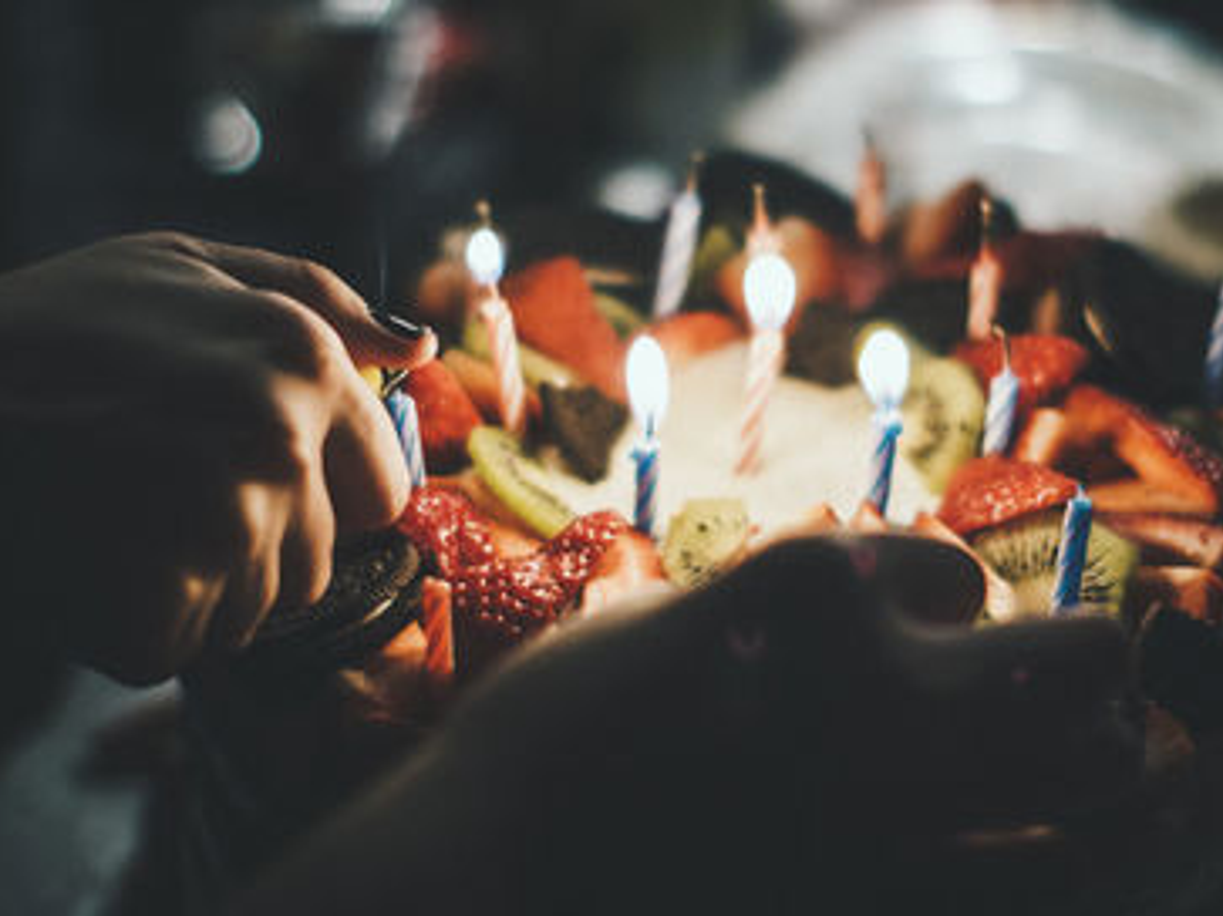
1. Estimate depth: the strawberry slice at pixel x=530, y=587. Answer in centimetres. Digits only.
34.4
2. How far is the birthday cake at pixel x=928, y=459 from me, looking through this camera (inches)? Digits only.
15.9
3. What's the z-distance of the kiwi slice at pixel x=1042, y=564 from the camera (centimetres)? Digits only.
36.2
